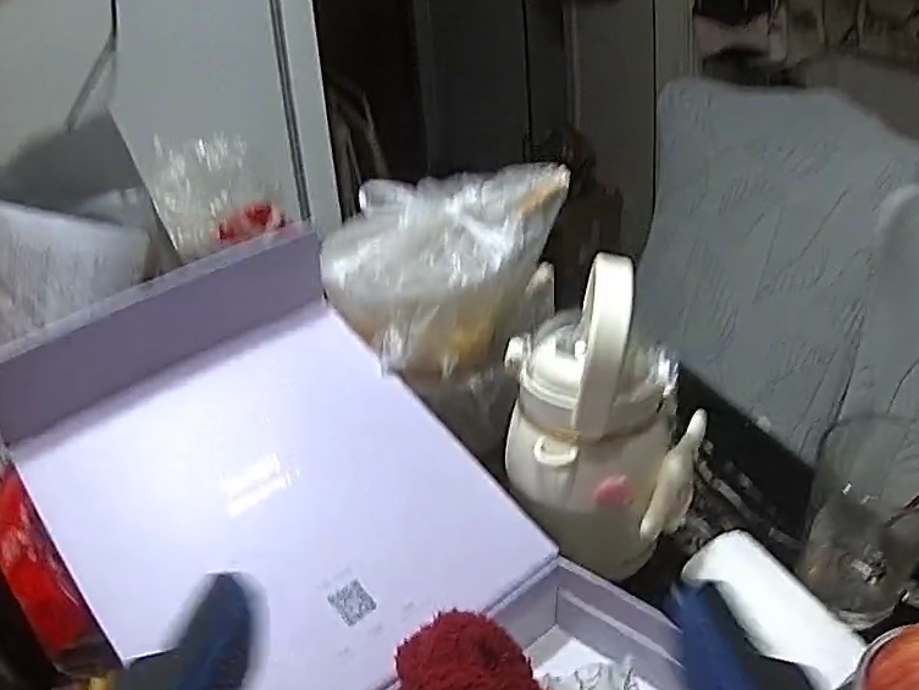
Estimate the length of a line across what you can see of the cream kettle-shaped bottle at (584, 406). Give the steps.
True span ≈ 13.6 cm
Opposite edges: (545, 323), (651, 547)
Span in pixels = sqrt((651 - 545)^2 + (547 - 323)^2) = 248 px
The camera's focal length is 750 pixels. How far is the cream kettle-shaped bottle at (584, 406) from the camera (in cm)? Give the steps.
Depth = focal length * true span / span in pixels = 750 * 13.6 / 248 = 41.1 cm
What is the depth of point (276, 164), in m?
0.961
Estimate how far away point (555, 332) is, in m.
0.411
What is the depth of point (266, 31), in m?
0.867
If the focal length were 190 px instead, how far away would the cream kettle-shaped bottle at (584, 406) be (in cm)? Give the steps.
Depth = focal length * true span / span in pixels = 190 * 13.6 / 248 = 10.4 cm
